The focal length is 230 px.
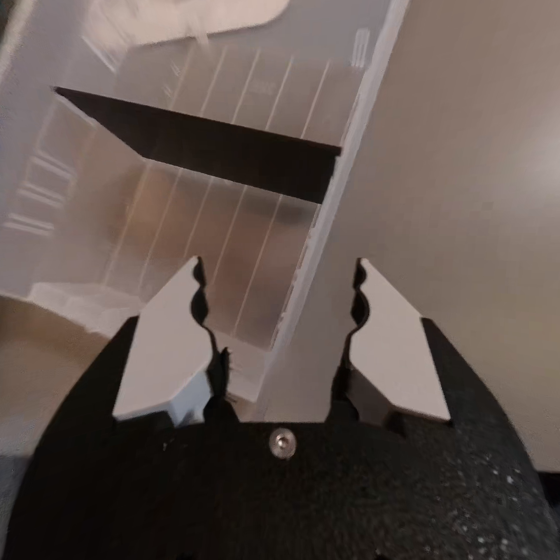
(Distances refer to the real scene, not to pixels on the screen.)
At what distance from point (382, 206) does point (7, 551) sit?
22.6 cm

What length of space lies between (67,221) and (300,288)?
0.674 ft

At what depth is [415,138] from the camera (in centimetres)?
19.2

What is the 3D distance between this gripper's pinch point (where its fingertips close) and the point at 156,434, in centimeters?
11.4

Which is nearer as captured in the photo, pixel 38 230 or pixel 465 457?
pixel 465 457

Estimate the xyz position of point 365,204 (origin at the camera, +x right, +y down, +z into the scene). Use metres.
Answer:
(0.071, -0.063, 0.194)

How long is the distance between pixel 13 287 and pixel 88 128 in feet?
0.437

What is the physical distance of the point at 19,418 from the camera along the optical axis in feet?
0.754

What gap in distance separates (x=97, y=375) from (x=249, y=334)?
0.136m

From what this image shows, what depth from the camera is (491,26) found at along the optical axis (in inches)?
7.47

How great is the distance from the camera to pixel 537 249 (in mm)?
170

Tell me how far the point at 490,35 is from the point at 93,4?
30.0 centimetres

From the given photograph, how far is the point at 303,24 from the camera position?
220 millimetres

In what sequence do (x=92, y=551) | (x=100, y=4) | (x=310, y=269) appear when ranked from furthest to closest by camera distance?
1. (x=100, y=4)
2. (x=310, y=269)
3. (x=92, y=551)

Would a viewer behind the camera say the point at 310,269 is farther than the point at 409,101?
No

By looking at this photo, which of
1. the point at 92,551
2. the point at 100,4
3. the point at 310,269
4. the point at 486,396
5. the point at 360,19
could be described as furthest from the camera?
the point at 360,19

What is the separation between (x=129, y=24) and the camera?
0.193 meters

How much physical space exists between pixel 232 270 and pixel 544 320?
0.235 m

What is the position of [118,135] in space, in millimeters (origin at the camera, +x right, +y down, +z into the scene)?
(-131, -117, 191)

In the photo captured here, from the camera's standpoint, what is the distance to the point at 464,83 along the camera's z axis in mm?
190

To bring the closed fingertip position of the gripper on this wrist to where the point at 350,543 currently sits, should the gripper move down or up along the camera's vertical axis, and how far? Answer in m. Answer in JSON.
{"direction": "down", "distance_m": 0.058}

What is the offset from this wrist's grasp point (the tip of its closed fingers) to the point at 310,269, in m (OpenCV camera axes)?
(0.018, 0.009, -0.016)

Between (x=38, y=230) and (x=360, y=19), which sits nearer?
(x=38, y=230)

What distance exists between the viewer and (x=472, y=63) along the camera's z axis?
0.190 metres

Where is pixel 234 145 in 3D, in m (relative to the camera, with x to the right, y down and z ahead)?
(-0.028, -0.083, 0.146)

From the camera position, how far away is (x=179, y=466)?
0.151ft

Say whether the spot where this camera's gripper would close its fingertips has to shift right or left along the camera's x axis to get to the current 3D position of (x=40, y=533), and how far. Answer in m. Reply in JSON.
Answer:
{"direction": "left", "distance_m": 0.042}
